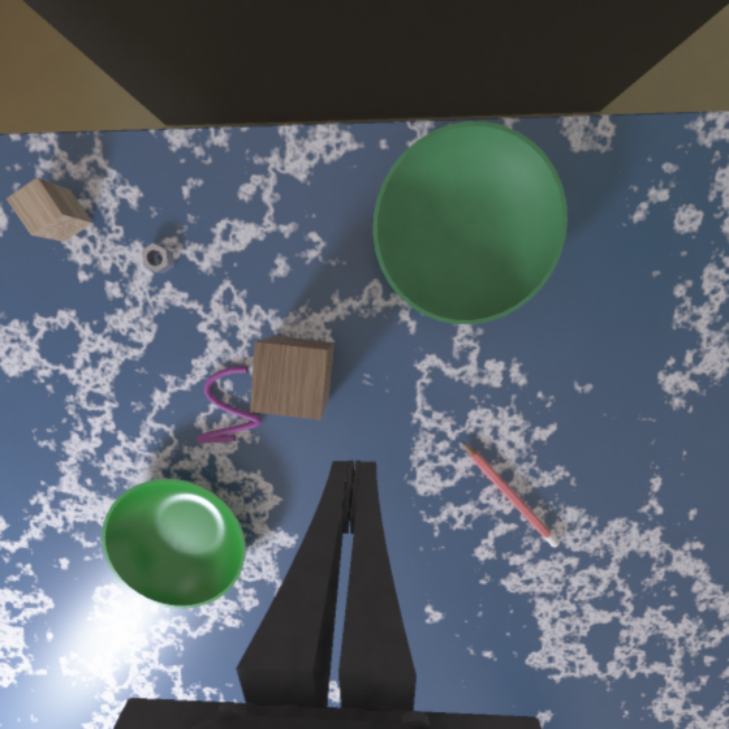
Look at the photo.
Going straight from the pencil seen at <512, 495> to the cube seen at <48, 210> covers 0.425 metres.
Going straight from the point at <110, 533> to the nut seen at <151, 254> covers 0.237 metres.
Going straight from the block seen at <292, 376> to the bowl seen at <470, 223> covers 0.180 metres.
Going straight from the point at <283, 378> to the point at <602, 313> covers 0.260 metres.
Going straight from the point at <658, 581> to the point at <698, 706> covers 0.152 metres.
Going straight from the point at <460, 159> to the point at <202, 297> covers 0.227 metres.
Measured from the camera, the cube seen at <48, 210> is 0.255 metres away.
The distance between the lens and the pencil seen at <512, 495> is 0.309 metres.
